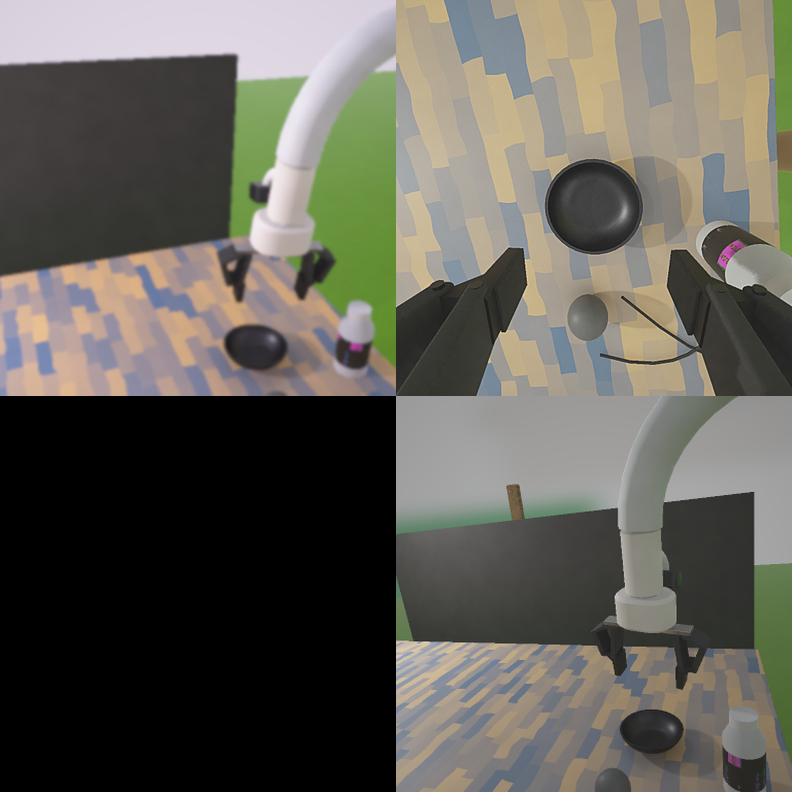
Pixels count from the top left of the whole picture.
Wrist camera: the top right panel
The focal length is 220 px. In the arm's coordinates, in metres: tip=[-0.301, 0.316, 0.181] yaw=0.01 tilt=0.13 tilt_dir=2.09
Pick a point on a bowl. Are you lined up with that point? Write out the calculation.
Bowl: at (593, 206)
Where the gripper would land: (603, 214)
Gap right in the picture ≈ -0.010 m
Gap up in the picture ≈ 0.008 m
Picture right, in the arm's axes = (cos(yaw), sin(yaw)) = (cos(0.01), sin(0.01)) = (1.000, 0.010)
Picture up, in the arm's axes = (-sin(yaw), cos(yaw)) = (-0.010, 1.000)
Move = gap right × picture right + gap up × picture up = -0.010 × (1.000, 0.010) + 0.008 × (-0.010, 1.000) = (-0.010, 0.008) m
New position = tip + move = (-0.301, 0.316) + (-0.010, 0.008) = (-0.311, 0.324) m
Distance to move = √((-0.010)² + 0.008²) = 0.013 m
Lined up (within 0.02 m)? 0.013 < 0.02, so yes
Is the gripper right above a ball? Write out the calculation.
Ball: at (587, 317)
Where the gripper would land: (603, 214)
Gap right in the picture ≈ -0.013 m
Gap up in the picture ≈ -0.093 m
Picture right, in the arm's axes = (cos(yaw), sin(yaw)) = (cos(0.01), sin(0.01)) = (1.000, 0.010)
Picture up, in the arm's axes = (-sin(yaw), cos(yaw)) = (-0.010, 1.000)
Move = gap right × picture right + gap up × picture up = -0.013 × (1.000, 0.010) + (-0.093) × (-0.010, 1.000) = (-0.012, -0.093) m
New position = tip + move = (-0.301, 0.316) + (-0.012, -0.093) = (-0.313, 0.223) m
Distance to move = √((-0.012)² + (-0.093)²) = 0.094 m
Lined up (within 0.02 m)? 0.094 ≥ 0.02, so no
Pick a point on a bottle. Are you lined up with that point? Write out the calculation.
Bottle: at (745, 259)
Where the gripper would land: (603, 214)
Gap right in the picture ≈ 0.103 m
Gap up in the picture ≈ -0.011 m
Picture right, in the arm's axes = (cos(yaw), sin(yaw)) = (cos(0.01), sin(0.01)) = (1.000, 0.010)
Picture up, in the arm's axes = (-sin(yaw), cos(yaw)) = (-0.010, 1.000)
Move = gap right × picture right + gap up × picture up = 0.103 × (1.000, 0.010) + (-0.011) × (-0.010, 1.000) = (0.103, -0.010) m
New position = tip + move = (-0.301, 0.316) + (0.103, -0.010) = (-0.198, 0.306) m
Distance to move = √(0.103² + (-0.010)²) = 0.103 m
Lined up (within 0.02 m)? 0.103 ≥ 0.02, so no
